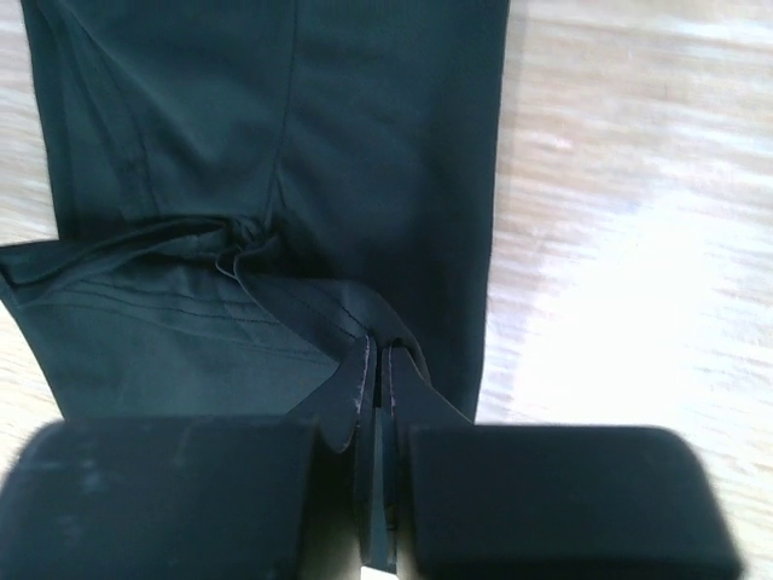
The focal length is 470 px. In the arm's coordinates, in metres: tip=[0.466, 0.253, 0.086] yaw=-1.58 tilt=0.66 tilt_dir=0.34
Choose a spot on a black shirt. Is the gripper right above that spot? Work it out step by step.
Black shirt: at (362, 145)
Spot straight below the gripper: (414, 299)
Gap right in the picture ≈ -0.022 m
Gap up in the picture ≈ 0.062 m
Picture right, in the arm's axes = (cos(yaw), sin(yaw)) = (cos(-1.58), sin(-1.58)) = (-0.009, -1.000)
Picture up, in the arm's axes = (-sin(yaw), cos(yaw)) = (1.000, -0.009)
Move = gap right × picture right + gap up × picture up = -0.022 × (-0.009, -1.000) + 0.062 × (1.000, -0.009) = (0.062, 0.021) m
Goal = tip + move = (0.466, 0.253) + (0.062, 0.021) = (0.528, 0.274) m
Distance to move = √(0.062² + 0.021²) = 0.065 m
Lined up (within 0.02 m)? 0.065 ≥ 0.02, so no
